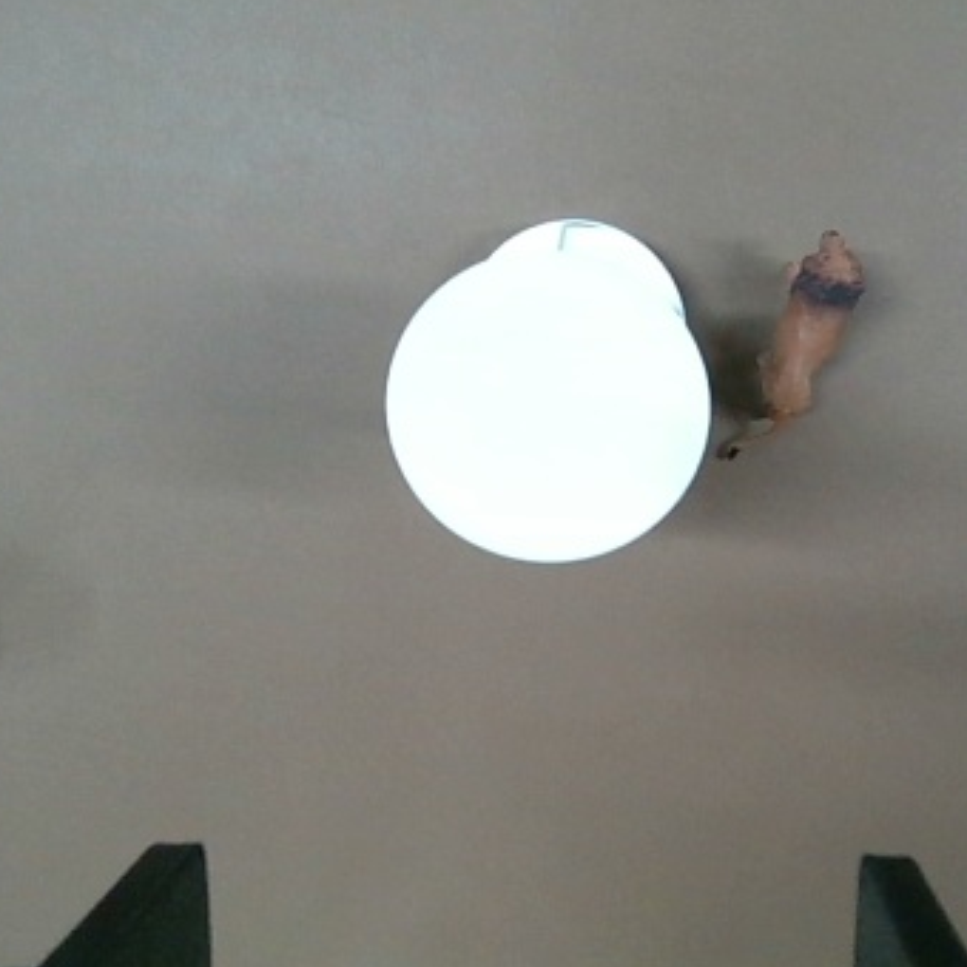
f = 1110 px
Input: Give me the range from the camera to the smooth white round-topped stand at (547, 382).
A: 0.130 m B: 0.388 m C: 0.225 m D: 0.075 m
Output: B
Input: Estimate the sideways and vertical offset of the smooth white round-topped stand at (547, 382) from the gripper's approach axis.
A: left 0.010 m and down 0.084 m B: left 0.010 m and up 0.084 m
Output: B
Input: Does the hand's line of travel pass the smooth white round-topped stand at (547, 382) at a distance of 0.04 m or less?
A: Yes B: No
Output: B
